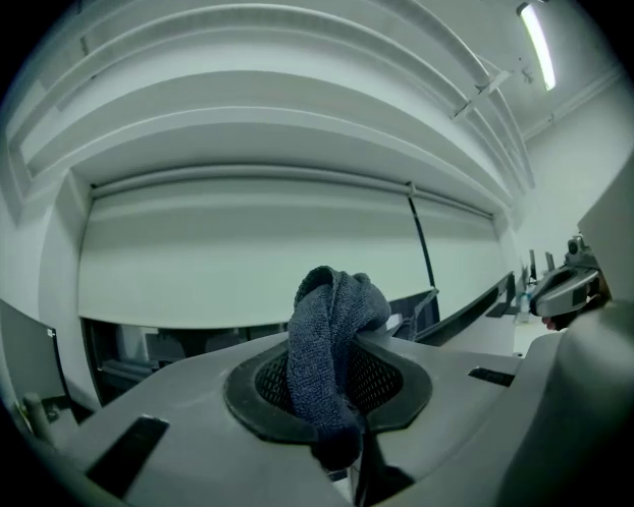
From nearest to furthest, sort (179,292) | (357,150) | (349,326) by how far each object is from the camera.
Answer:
(349,326)
(179,292)
(357,150)

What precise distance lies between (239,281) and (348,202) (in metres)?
0.554

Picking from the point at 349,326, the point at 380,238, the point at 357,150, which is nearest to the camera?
the point at 349,326

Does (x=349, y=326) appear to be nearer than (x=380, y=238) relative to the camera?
Yes

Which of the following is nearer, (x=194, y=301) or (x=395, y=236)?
(x=194, y=301)

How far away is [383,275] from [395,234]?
23.0 centimetres

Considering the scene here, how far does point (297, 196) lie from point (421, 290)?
0.738 meters

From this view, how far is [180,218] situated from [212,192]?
0.508 ft

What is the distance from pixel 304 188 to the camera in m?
0.631

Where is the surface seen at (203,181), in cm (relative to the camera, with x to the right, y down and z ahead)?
(-46.5, -29.3, 51.6)

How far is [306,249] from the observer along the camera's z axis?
0.564m

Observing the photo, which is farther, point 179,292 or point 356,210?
point 356,210

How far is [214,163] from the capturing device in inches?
20.42

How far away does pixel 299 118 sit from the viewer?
0.449m

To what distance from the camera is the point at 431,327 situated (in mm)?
641

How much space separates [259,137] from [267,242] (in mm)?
388

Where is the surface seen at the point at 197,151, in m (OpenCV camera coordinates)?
(-0.459, -0.391, 0.439)

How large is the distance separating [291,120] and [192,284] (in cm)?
65.1

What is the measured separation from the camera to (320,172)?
0.632 metres

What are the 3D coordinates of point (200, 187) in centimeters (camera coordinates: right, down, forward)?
(-46.9, -26.3, 50.8)

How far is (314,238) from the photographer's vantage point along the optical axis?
1.914 ft

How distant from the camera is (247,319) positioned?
44.9 cm

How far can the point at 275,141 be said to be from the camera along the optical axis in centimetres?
48.9
